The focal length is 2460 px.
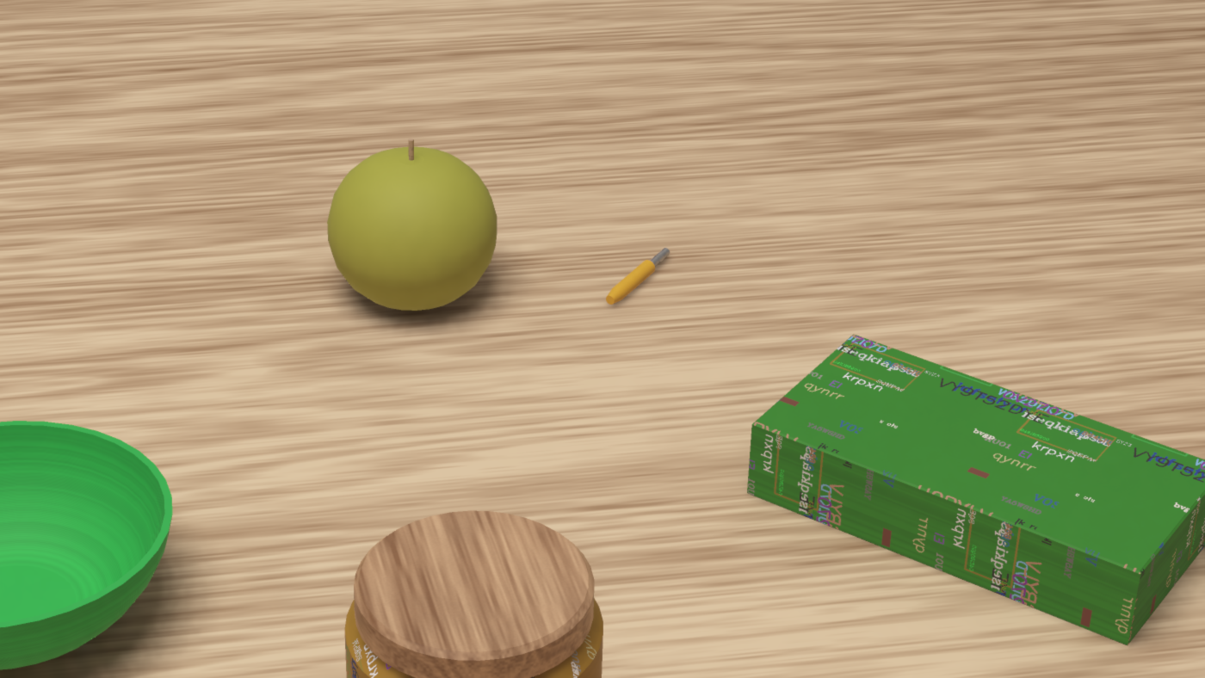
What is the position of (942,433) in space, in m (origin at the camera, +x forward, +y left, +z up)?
(1.018, -0.141, -0.039)

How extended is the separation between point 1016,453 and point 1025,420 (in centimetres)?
2.5

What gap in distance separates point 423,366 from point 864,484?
22.7 centimetres

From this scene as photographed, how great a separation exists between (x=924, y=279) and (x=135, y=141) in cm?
42.2

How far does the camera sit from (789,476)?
1.022 m

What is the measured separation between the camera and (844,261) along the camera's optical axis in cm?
120.8

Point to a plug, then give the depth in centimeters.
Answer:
(635,278), 117.7 centimeters

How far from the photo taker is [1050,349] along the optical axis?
45.04 inches

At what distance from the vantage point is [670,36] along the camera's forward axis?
142.1cm

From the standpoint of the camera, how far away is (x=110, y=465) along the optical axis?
3.227 ft

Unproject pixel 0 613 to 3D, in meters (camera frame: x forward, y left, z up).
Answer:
(0.954, 0.234, -0.106)

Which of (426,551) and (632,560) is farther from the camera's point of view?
(632,560)

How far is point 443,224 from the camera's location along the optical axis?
1.116 m

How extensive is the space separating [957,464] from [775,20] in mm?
506

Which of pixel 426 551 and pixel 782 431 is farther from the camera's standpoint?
pixel 782 431

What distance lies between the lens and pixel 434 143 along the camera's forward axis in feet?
4.271

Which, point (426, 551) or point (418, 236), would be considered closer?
point (426, 551)

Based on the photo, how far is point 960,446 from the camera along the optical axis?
101.0 cm
